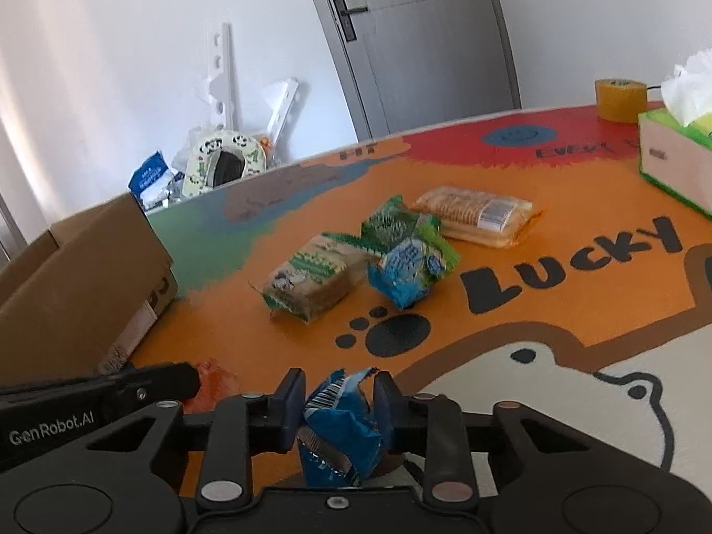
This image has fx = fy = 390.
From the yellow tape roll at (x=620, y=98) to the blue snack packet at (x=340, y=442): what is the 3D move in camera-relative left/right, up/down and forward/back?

left: 14.1 inches, down: 11.3 inches and back: 9.8 inches

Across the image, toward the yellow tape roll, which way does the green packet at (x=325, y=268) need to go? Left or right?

right

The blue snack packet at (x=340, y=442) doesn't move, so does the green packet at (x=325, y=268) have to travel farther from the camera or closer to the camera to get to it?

closer

